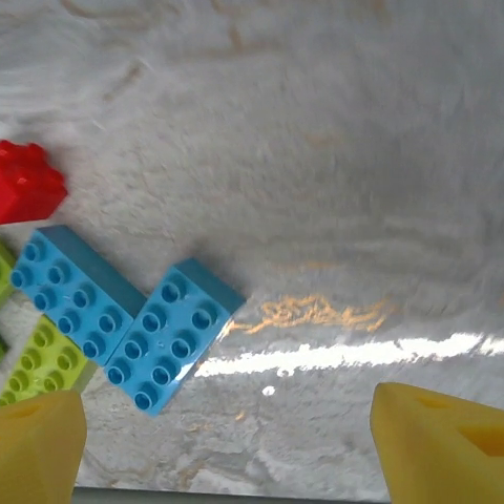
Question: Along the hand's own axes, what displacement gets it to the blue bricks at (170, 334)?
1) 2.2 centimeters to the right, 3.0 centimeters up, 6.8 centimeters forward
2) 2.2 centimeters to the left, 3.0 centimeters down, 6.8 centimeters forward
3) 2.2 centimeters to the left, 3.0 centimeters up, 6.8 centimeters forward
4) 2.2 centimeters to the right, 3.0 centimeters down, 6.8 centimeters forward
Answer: 2)

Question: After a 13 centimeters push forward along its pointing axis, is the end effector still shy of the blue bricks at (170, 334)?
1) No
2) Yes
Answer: 1)

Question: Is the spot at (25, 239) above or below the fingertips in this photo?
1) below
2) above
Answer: 2)

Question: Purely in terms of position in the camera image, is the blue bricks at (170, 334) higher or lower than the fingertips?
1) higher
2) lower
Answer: 1)

